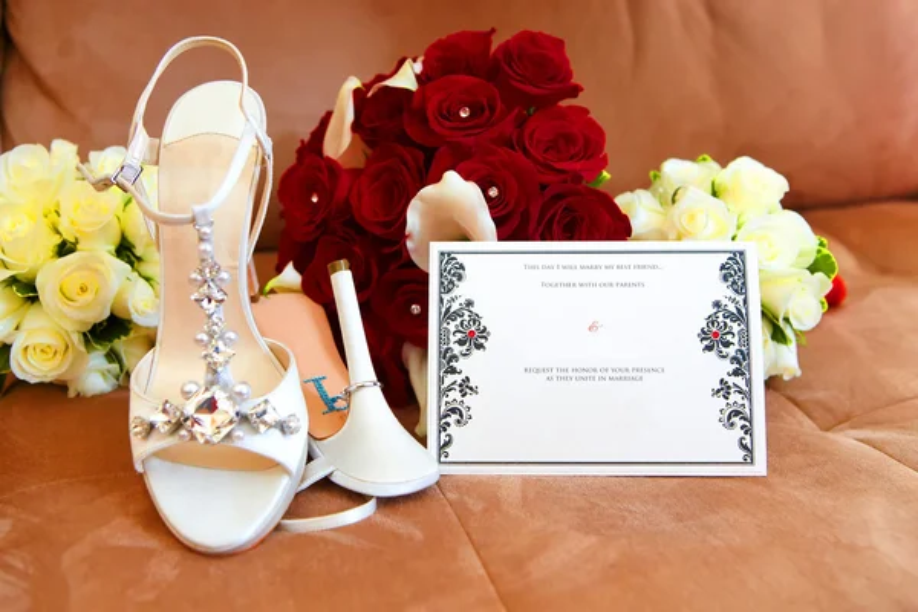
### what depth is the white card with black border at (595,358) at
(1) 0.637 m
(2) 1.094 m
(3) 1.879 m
(1)

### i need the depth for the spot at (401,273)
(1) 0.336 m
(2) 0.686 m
(2)

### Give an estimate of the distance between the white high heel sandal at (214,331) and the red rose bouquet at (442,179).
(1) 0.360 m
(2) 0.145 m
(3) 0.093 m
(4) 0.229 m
(2)

